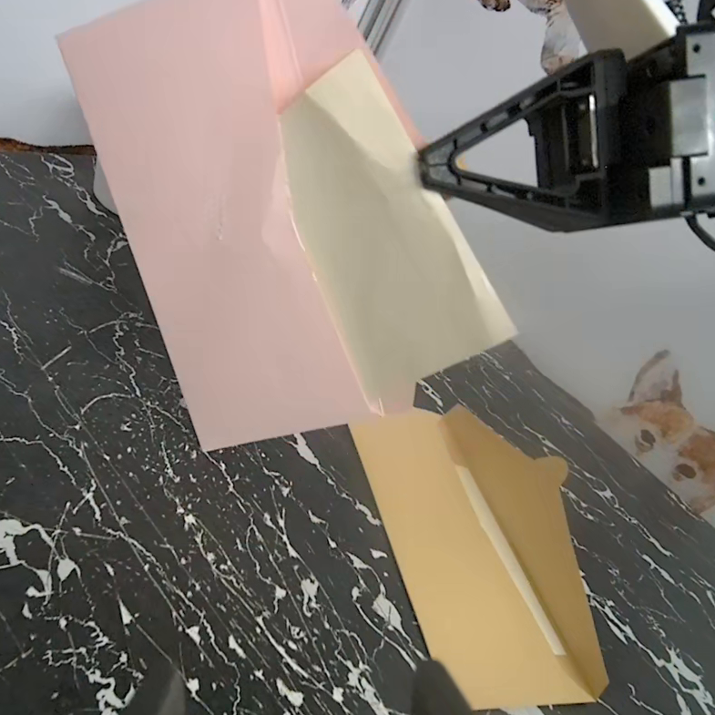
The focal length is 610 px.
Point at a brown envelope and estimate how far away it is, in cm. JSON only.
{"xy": [477, 564], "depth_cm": 39.7}
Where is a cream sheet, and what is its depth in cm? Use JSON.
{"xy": [378, 232], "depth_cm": 25.8}
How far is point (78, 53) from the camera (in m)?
0.260
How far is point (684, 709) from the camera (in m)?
0.390
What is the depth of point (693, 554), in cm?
54.3
